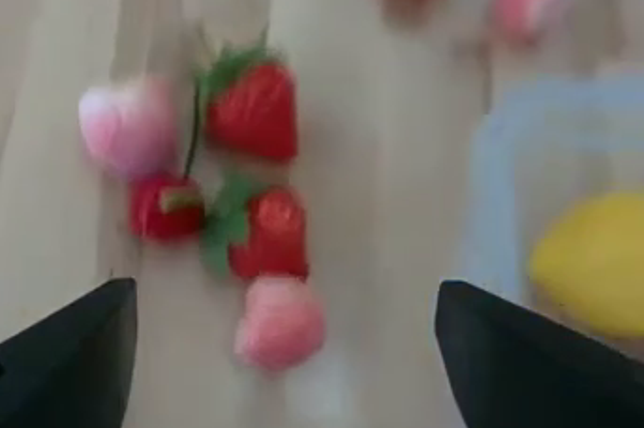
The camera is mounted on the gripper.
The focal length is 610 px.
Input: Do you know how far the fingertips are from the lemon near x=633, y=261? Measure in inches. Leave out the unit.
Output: 4.8
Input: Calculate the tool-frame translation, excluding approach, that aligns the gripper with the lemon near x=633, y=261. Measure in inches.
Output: right by 4.1 / down by 0.8
